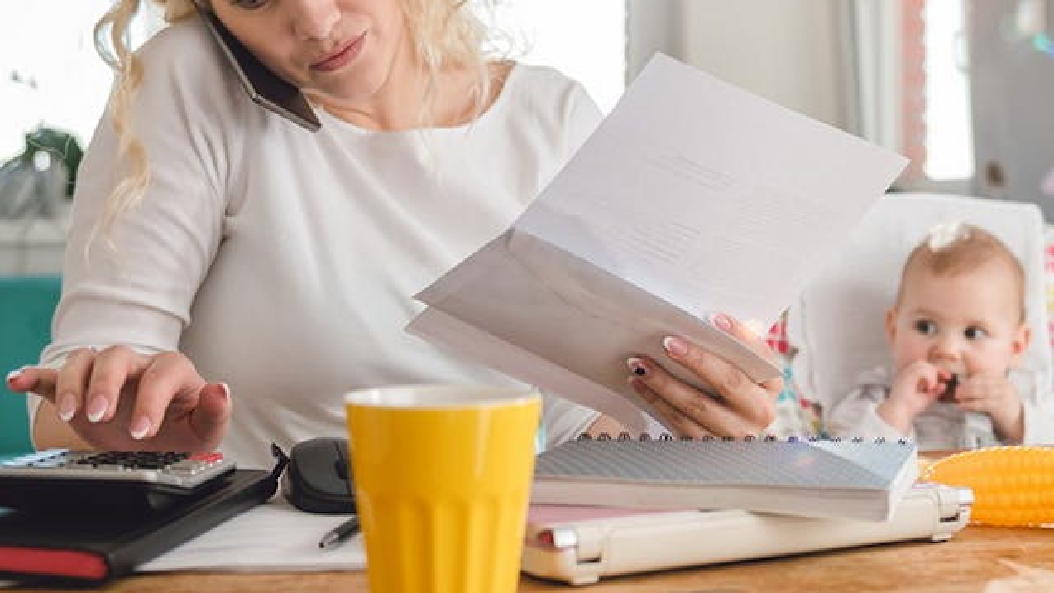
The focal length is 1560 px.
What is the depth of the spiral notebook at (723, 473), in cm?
82.1
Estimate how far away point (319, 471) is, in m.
0.922
